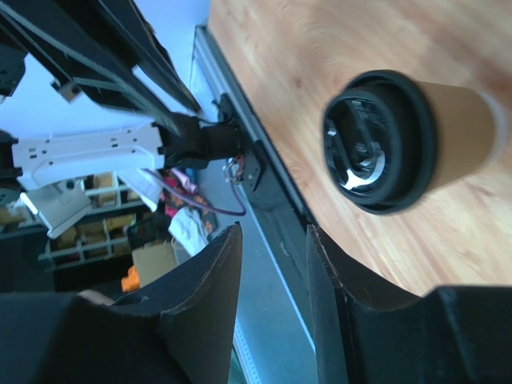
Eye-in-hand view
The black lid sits 3.5 inches from the gripper's fingertips.
